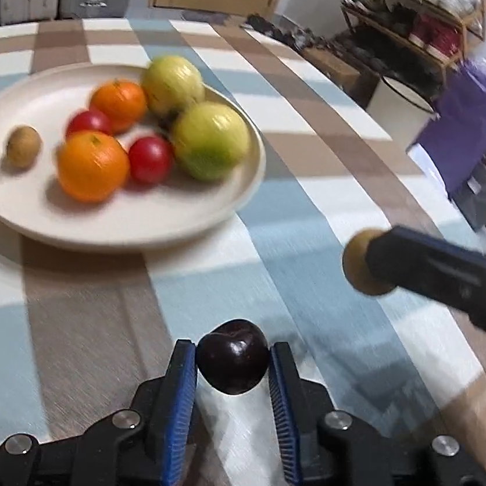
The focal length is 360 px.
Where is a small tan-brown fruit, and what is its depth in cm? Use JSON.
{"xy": [358, 264], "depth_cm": 13.8}
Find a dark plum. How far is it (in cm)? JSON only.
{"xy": [233, 363], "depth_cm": 11.6}
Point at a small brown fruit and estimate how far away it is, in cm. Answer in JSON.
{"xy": [24, 146], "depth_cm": 18.0}
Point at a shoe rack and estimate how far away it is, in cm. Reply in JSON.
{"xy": [422, 6], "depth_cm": 105.4}
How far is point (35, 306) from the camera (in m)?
0.151
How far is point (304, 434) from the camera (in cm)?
8.0
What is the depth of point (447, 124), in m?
1.120
